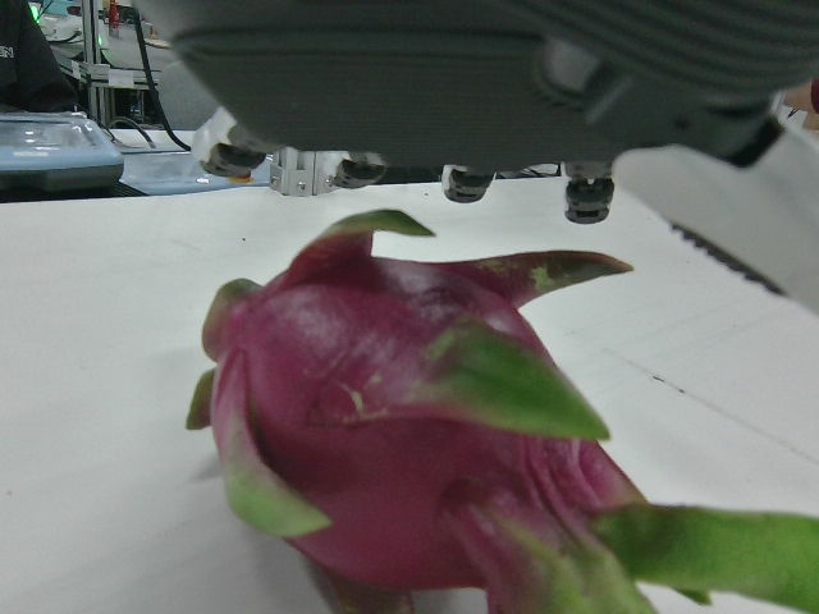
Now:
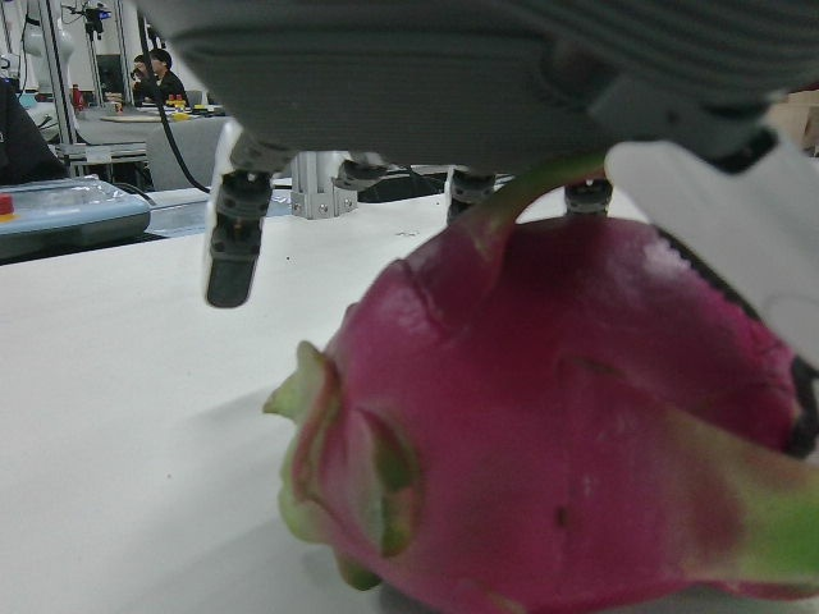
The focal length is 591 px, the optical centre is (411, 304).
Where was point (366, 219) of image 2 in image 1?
[343, 203]
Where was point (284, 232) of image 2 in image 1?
[253, 207]
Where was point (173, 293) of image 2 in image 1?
[109, 264]
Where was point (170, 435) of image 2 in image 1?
[33, 438]
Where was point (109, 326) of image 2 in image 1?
[27, 296]
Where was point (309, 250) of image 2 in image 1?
[270, 231]
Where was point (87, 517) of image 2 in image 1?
out of view
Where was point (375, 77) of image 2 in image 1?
on the gripper
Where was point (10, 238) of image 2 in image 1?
out of view
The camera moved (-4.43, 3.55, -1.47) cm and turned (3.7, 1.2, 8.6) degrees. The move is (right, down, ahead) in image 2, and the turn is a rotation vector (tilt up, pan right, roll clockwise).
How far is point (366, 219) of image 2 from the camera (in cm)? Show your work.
In image 1: (343, 203)
Lens distortion: small
Without the rotation = (343, 203) rotated by (-3.7, -1.2, -8.6) degrees = (320, 254)
Parallax in x = 320 − 366 = -46 px
Pixels from centre = 320 − 411 = -91 px
Depth = (focal length × move right − pixels from centre × move ahead) / parallax = (591 × (-4.43) − (-91) × (-1.47)) / (-46) = (-2618.13 − 133.77) / (-46) = -2751.9 / (-46) = 59.8 cm
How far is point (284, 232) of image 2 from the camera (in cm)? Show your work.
In image 1: (253, 207)
Lens distortion: small
Without the rotation = (253, 207) rotated by (-3.7, -1.2, -8.6) degrees = (231, 271)
Parallax in x = 231 − 284 = -53 px
Pixels from centre = 231 − 411 = -180 px
Depth = (focal length × move right − pixels from centre × move ahead) / parallax = (591 × (-4.43) − (-180) × (-1.47)) / (-53) = (-2618.13 − 264.6) / (-53) = -2882.73 / (-53) = 54.4 cm
